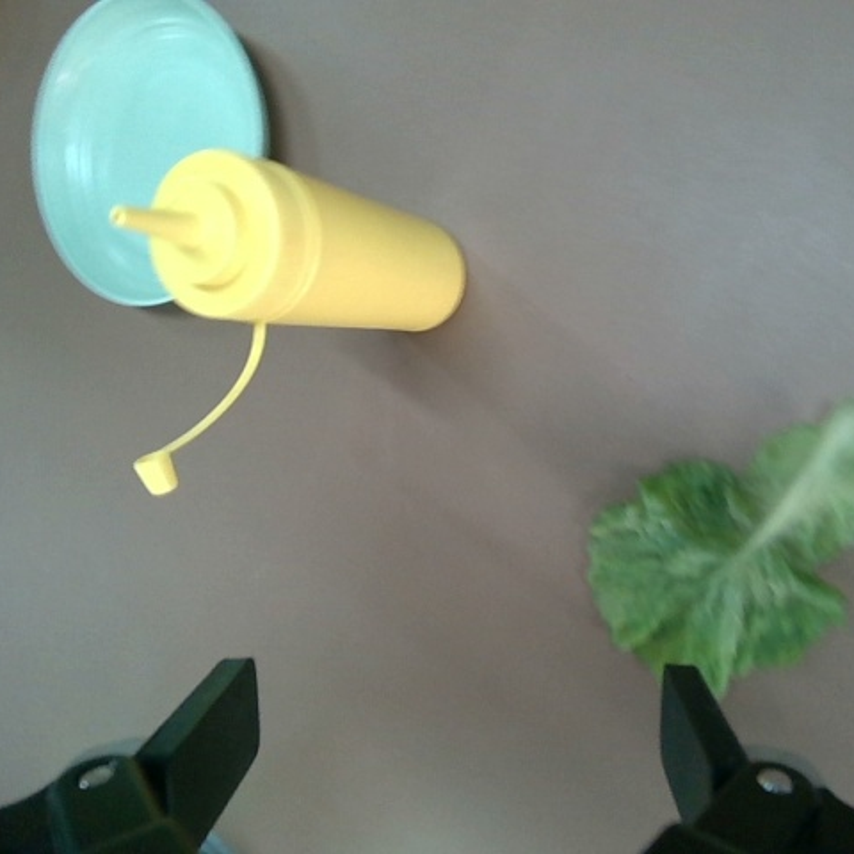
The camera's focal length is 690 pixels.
Operator: If a robot mixed up left and right and fetched what it thought was the right one of the yellow squeeze bottle @ (260,244) and the lettuce in this image, which would it bring, the yellow squeeze bottle @ (260,244) or the lettuce?
Robot: the yellow squeeze bottle
Operator: To carry the lettuce over to the yellow squeeze bottle @ (260,244), should the arm head toward the right side of the frame?
Robot: no
Operator: If rows were numbered upward starting from the bottom edge, which of the yellow squeeze bottle @ (260,244) or the lettuce would be in a lower-numbered row?
Robot: the lettuce
Operator: If the items were listed from top to bottom as they appear in the image, would the lettuce come after the yellow squeeze bottle @ (260,244)?
Robot: yes
